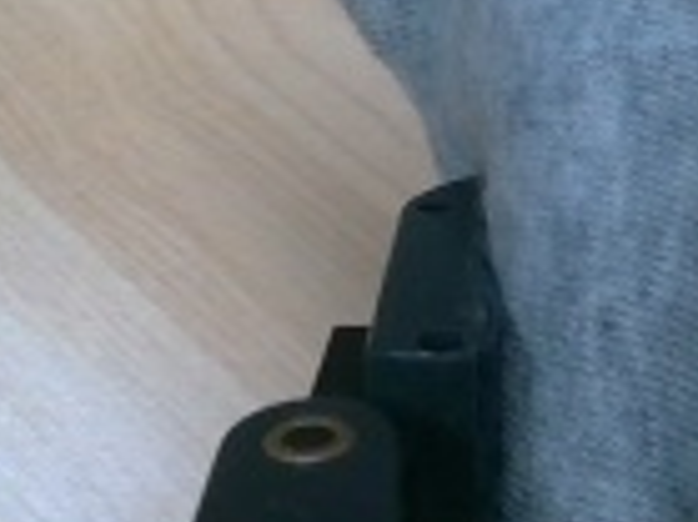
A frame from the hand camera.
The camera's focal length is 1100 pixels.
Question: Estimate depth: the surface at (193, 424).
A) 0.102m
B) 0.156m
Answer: B

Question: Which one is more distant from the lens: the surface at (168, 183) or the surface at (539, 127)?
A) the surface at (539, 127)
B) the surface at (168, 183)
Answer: B

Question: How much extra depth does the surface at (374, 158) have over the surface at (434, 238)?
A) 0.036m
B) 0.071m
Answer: B

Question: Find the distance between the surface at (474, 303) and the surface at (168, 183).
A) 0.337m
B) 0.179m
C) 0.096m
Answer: C

